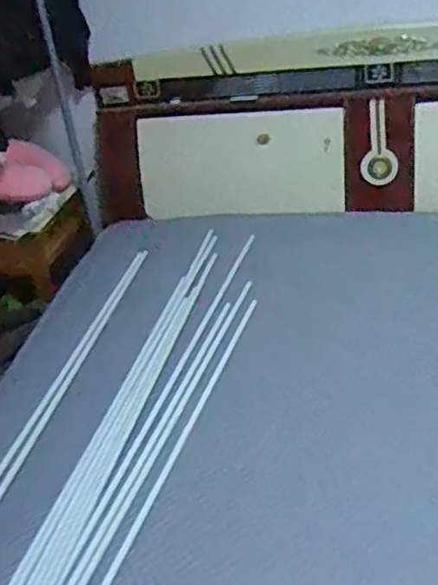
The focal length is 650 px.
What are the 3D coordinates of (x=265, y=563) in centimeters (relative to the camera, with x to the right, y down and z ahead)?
(7.8, 45.2, 108.7)

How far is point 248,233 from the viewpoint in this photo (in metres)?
2.021

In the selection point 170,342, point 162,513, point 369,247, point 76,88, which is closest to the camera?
point 162,513

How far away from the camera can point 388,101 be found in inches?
76.93

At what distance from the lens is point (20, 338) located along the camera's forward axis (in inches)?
76.32

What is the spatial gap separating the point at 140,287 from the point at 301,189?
2.068 feet

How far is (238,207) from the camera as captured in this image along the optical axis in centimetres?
212.0

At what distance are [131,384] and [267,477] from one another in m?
0.417

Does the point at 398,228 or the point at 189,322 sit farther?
the point at 398,228

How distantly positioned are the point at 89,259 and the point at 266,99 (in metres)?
0.756

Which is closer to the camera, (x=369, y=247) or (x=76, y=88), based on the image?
(x=369, y=247)

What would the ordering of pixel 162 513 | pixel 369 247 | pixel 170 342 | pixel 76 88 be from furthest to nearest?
pixel 76 88 → pixel 369 247 → pixel 170 342 → pixel 162 513

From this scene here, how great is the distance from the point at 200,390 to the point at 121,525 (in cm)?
36.5

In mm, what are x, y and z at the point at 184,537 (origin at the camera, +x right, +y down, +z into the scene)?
(-59, 429, 1148)

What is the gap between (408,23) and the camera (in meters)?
1.850

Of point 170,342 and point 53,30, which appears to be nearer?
point 170,342

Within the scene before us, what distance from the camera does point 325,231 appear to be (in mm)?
1994

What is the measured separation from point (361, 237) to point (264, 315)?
47.9 centimetres

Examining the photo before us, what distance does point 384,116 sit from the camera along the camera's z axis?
197.5 cm

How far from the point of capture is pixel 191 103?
210.8 cm

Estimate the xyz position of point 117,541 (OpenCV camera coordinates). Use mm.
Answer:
(-176, 434, 1150)

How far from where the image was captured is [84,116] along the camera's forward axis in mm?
2167

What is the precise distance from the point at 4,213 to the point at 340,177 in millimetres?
1023
